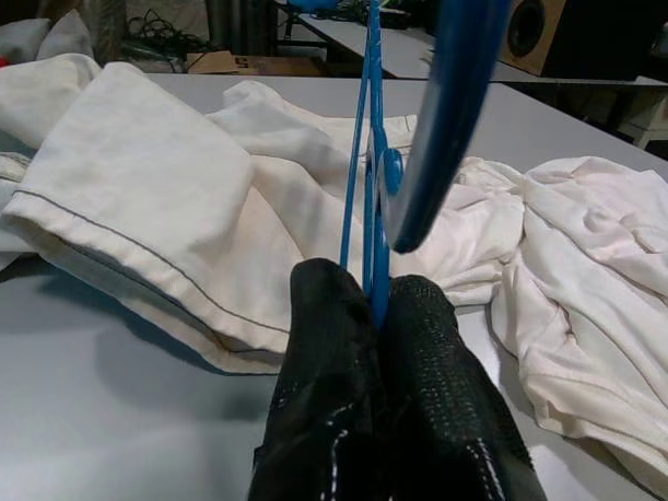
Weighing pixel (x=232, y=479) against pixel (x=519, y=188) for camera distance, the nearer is pixel (x=232, y=479).
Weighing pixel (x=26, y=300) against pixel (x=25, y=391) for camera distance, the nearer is pixel (x=25, y=391).
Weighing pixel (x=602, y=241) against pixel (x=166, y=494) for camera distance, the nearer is pixel (x=166, y=494).
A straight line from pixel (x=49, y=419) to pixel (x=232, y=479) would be 0.089 metres long.
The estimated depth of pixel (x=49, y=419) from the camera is 0.200 metres.
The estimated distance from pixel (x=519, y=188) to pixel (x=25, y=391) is 0.365 metres.
